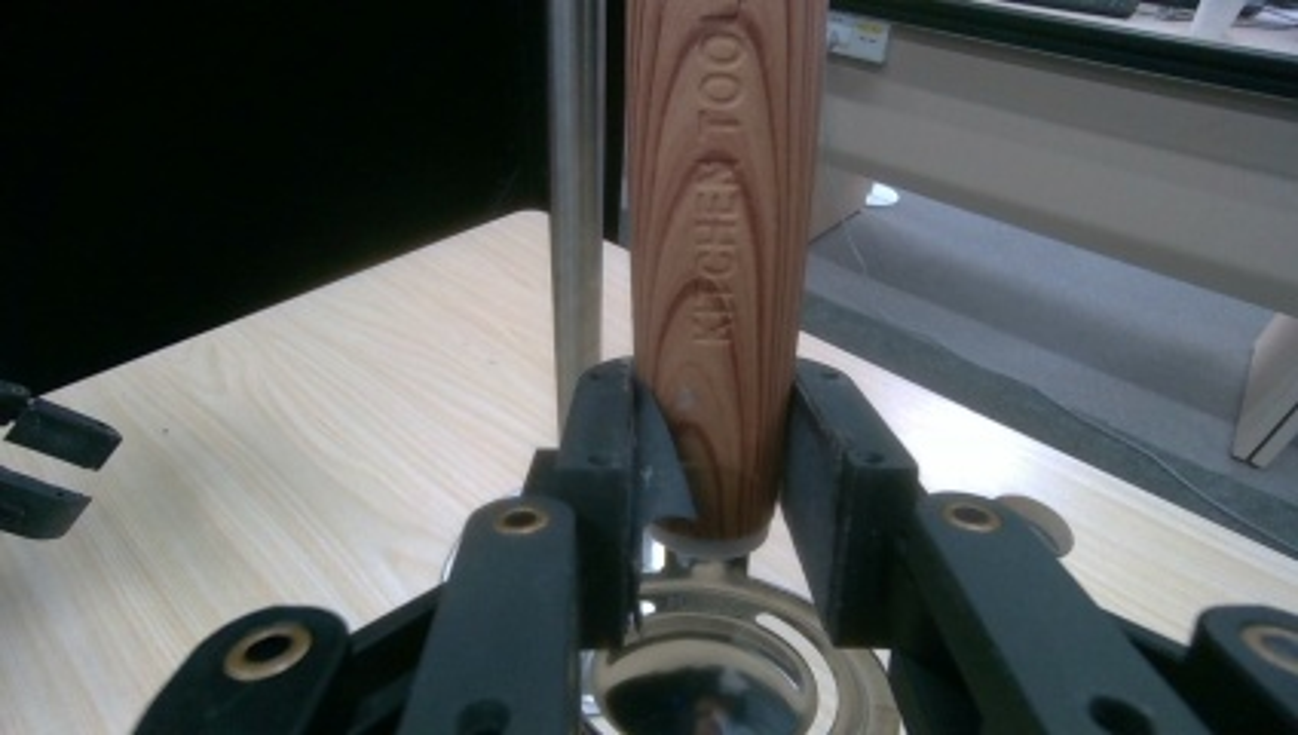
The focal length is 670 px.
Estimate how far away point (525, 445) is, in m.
0.436
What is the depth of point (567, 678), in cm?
5.0
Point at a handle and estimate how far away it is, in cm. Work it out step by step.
Pixel: (720, 231)
Edges: (632, 275), (803, 275)
Span in the image = 803 - 632 = 171 px
Physical span: about 2.3 cm
Distance from the camera = focal length * physical span / span in the image = 670 * 2.3 / 171 = 9.0 cm
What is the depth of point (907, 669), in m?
0.072
